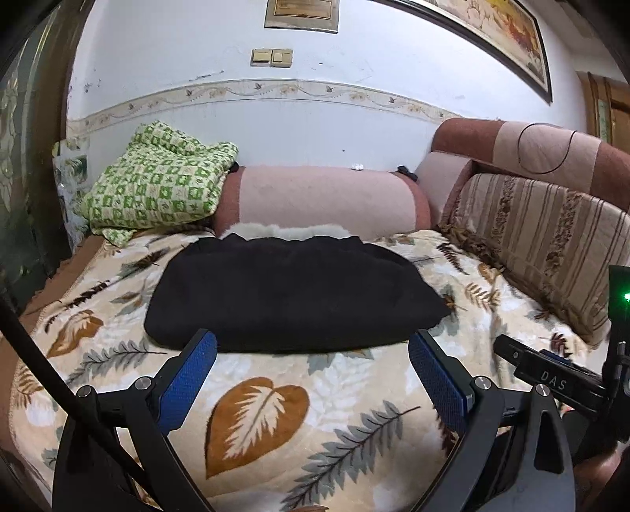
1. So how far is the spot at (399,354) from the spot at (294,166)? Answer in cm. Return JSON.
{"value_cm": 85.9}
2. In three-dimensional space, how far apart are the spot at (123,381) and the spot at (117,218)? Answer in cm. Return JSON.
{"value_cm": 58.1}
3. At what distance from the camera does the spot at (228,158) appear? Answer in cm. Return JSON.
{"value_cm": 76.8}
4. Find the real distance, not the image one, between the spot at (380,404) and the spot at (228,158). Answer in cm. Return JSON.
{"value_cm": 84.1}
